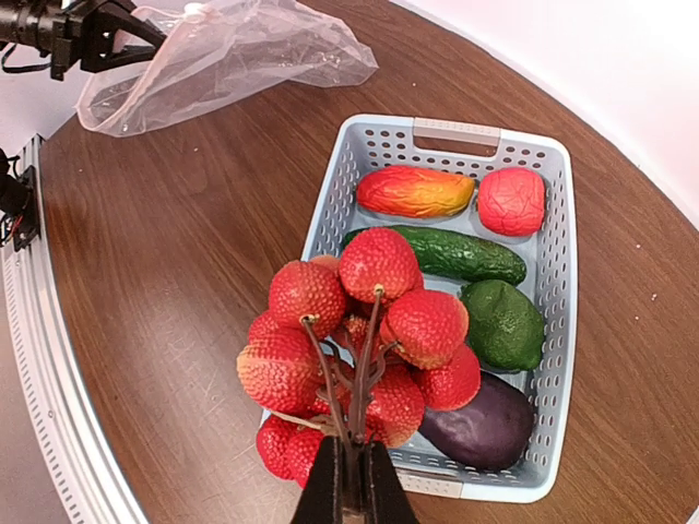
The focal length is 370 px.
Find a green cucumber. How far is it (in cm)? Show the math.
Position in the image: (448, 253)
Opposite edges: (452, 277), (460, 233)
Apparent span = √((460 − 452)² + (277 − 233)²) = 45 px
Actual span ≈ 3.9 cm
Depth = focal length × actual span ÷ apparent span = 370 × 3.9 ÷ 45 = 32.1 cm
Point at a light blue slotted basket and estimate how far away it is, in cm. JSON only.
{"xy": [372, 142], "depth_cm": 34.8}
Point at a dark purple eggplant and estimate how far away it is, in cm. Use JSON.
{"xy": [484, 436], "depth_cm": 23.0}
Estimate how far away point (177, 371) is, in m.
0.34
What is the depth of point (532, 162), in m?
0.31
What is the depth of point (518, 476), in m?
0.22
